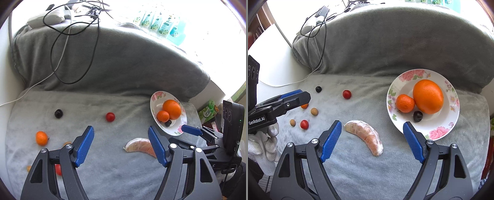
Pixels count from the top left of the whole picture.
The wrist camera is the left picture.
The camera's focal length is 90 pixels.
Query: What's the minimum gripper opening that fits around the red cherry tomato at (110, 117), in cm? Answer in a sentence.
Result: The real-world width of the red cherry tomato at (110, 117) is close to 2.6 cm.
Query: Which is at a greater distance from the camera, the peeled pomelo segment at (138, 146) or the floral plate at (153, 98)? Answer in a sentence.
Result: Of the peeled pomelo segment at (138, 146) and the floral plate at (153, 98), the one sitting further away is the floral plate.
Query: What's the distance from my viewpoint to the dark grape at (58, 113), in cm? Answer in a sentence.
Result: By my estimate, the dark grape at (58, 113) is 20.5 cm from the camera.
